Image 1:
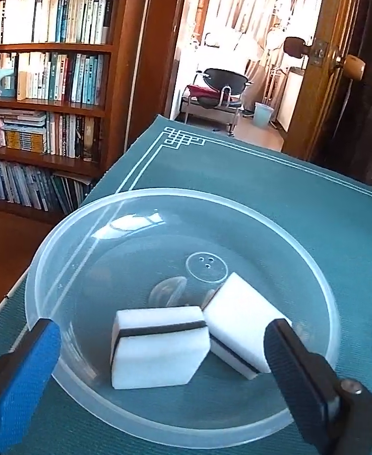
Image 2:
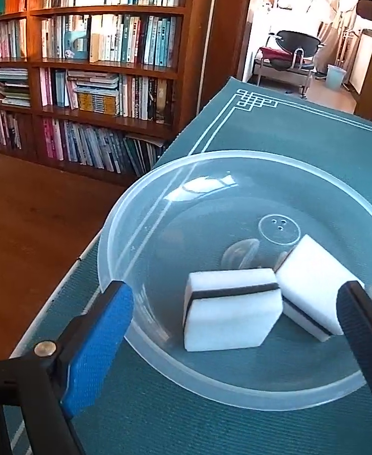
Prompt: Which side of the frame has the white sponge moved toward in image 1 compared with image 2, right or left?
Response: Left

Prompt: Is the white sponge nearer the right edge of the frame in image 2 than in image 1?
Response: Yes

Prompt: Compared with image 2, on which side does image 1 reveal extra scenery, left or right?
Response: Right

